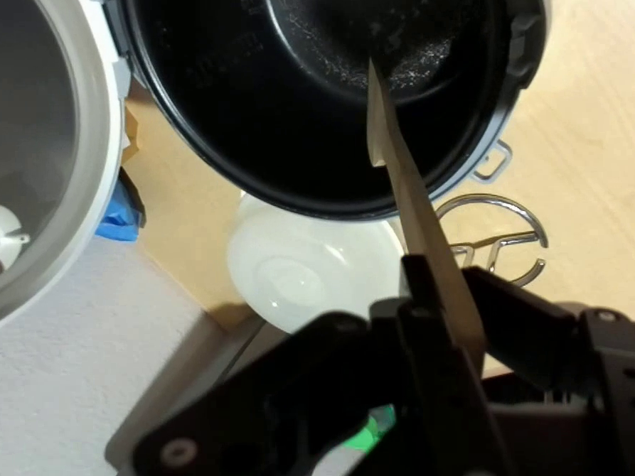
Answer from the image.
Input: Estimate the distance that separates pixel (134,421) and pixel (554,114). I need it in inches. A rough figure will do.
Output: About 28 in
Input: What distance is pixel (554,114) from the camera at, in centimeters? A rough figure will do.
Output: About 47 cm
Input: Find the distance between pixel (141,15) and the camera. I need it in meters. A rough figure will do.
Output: About 0.34 m
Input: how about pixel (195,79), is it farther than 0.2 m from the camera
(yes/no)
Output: Yes
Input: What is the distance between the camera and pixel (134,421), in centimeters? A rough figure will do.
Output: About 80 cm
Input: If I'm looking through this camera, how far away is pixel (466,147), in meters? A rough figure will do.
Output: About 0.29 m
